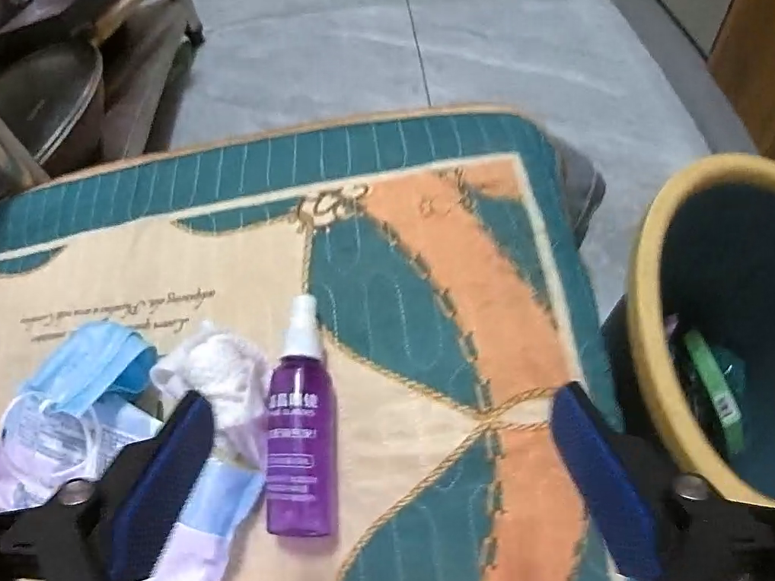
If the wrist camera were rolled a full turn about its viewing axis before the shot, which side of the crumpled white tissue at 224,375 would the blue face mask at 94,367 appear on, right or left?
(A) right
(B) left
B
In the picture, is moving to the crumpled white tissue at 224,375 from the centre a move towards or away from the left edge?
(A) towards
(B) away from
A
If the arm must stay on the far side of the purple spray bottle at 300,413 from the blue face mask at 94,367, which side of the purple spray bottle at 300,413 should it be on, right or left?
(A) right
(B) left
A
